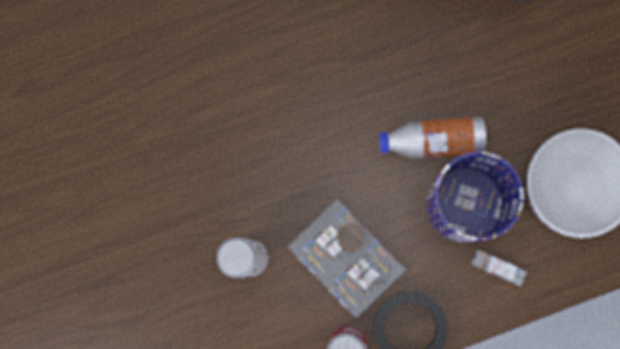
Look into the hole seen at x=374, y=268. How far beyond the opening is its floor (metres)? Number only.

0.01

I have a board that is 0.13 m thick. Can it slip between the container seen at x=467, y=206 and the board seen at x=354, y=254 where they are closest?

No

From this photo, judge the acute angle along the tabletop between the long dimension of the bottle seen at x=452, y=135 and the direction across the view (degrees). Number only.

4

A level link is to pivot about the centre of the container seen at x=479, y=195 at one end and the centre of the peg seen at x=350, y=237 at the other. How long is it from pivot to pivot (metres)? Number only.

0.18

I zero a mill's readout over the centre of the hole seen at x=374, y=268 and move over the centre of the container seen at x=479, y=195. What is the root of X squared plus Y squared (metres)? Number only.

0.17

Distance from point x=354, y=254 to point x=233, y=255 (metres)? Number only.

0.20

